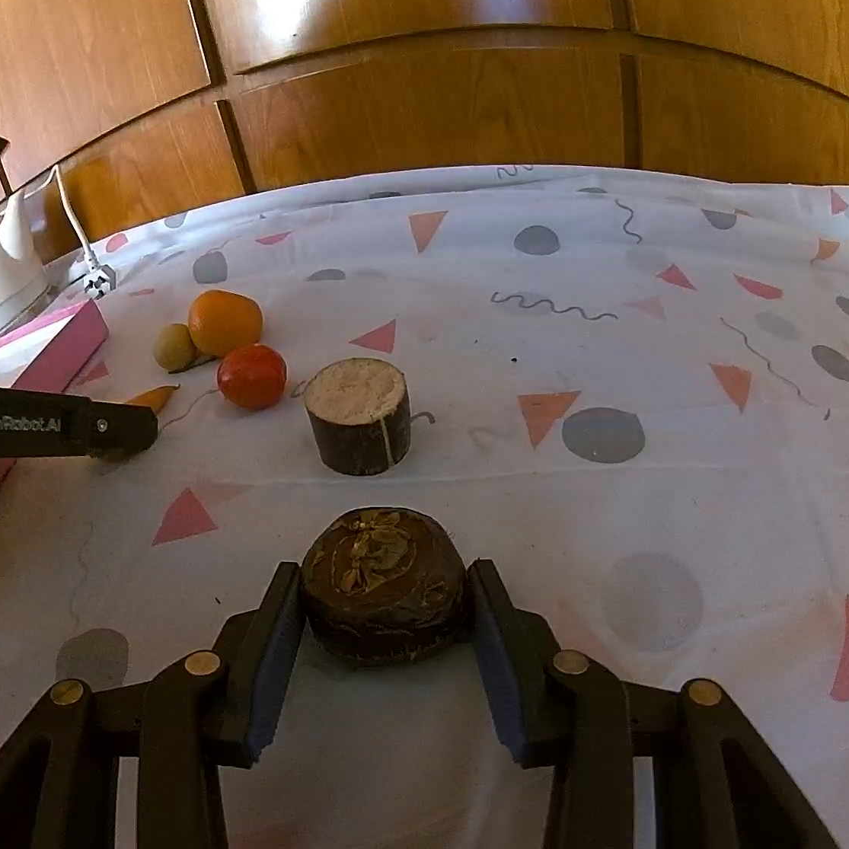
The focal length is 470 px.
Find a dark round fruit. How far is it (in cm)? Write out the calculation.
Location: (384, 595)
Opposite edges: (303, 596), (466, 573)
Size in the image = √((466 − 303)² + (596 − 573)²) = 165 px
Actual size ≈ 3.8 cm
Depth = focal length × actual size / size in the image = 470 × 3.8 / 165 = 10.8 cm
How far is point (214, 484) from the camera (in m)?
0.166
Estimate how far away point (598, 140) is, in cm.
33.0
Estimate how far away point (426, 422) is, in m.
0.172
